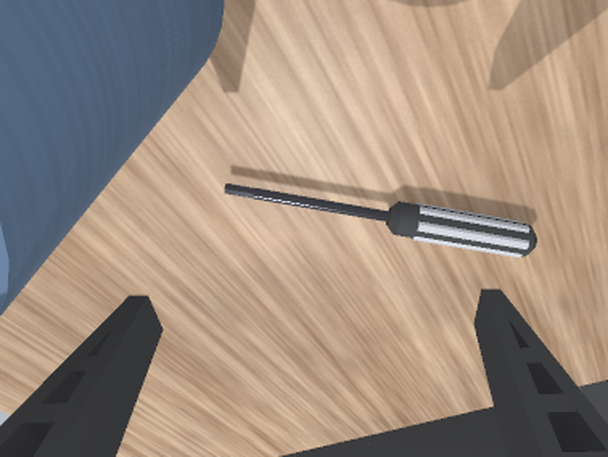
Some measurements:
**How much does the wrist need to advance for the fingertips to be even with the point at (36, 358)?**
0.068 m.

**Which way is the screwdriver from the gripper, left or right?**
Right.

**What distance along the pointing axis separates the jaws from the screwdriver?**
0.052 m.

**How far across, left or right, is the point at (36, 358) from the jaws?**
0.154 m left.

